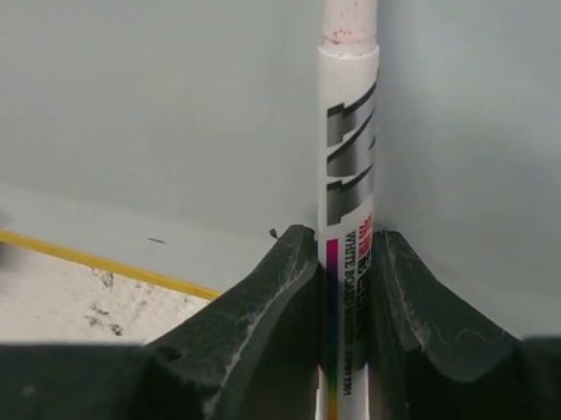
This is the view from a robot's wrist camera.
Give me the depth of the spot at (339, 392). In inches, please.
5.0 in

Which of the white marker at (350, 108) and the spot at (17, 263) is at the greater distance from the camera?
The spot at (17, 263)

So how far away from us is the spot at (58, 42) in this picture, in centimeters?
13.9 cm

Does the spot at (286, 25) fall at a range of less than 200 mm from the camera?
Yes

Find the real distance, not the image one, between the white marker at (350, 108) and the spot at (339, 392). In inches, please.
2.3 in

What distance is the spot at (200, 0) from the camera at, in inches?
4.5 in

